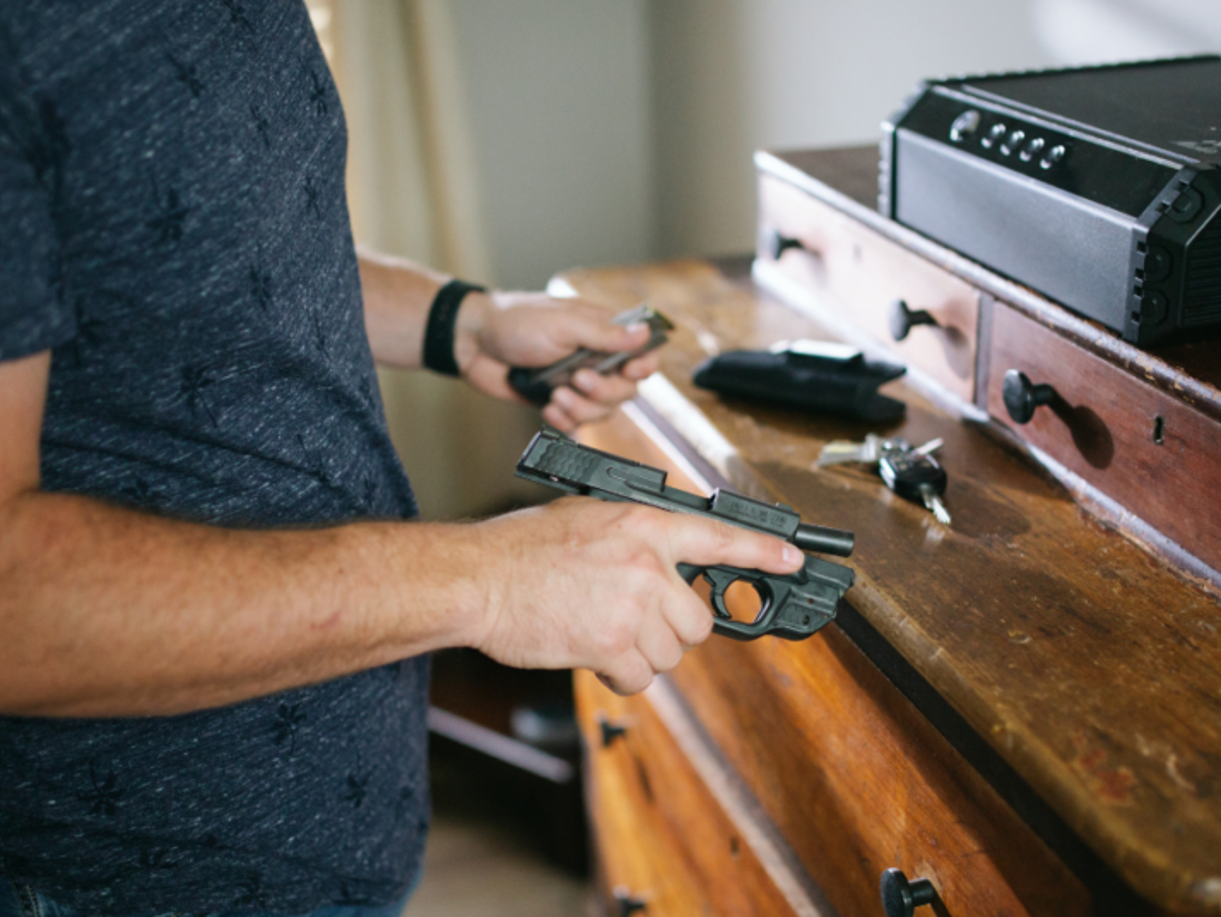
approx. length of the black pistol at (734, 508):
6.6 inches
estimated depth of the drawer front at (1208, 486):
29.3 inches
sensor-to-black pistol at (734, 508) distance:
29.4 inches
